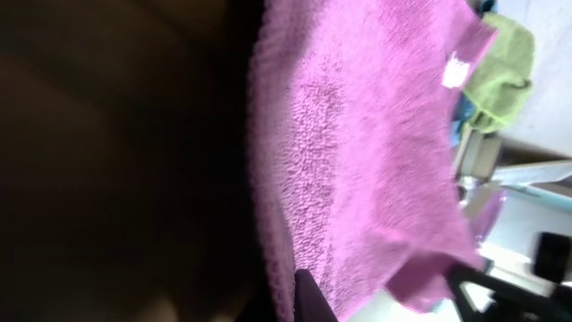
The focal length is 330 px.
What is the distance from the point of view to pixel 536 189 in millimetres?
1925

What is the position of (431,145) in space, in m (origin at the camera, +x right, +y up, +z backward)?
(0.091, 0.009, -0.206)

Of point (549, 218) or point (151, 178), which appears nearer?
point (151, 178)

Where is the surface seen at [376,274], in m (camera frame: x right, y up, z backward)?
(0.058, -0.072, -0.206)

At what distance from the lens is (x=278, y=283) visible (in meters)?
0.08

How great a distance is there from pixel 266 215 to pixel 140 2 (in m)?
0.06

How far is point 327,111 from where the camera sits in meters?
0.12

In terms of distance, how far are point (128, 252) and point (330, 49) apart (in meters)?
0.09

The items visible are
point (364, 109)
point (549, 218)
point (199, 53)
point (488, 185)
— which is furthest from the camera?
point (549, 218)

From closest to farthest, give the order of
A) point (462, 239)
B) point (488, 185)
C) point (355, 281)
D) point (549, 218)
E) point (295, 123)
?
point (295, 123) → point (355, 281) → point (462, 239) → point (488, 185) → point (549, 218)

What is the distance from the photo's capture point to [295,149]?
0.371ft

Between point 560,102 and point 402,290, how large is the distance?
869 millimetres

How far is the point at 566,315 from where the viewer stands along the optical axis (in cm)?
23.8

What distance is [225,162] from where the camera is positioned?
0.09m

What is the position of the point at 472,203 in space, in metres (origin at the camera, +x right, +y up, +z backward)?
(0.720, -0.163, -1.253)

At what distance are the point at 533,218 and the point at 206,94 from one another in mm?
3304

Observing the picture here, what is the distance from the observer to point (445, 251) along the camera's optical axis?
0.850 ft

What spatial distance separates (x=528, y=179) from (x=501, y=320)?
1519 millimetres

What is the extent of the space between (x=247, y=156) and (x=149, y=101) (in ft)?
0.11

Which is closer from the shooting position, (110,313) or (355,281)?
(110,313)

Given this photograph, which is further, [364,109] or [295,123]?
[364,109]

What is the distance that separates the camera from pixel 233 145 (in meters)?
0.09

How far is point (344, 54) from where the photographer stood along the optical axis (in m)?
0.13
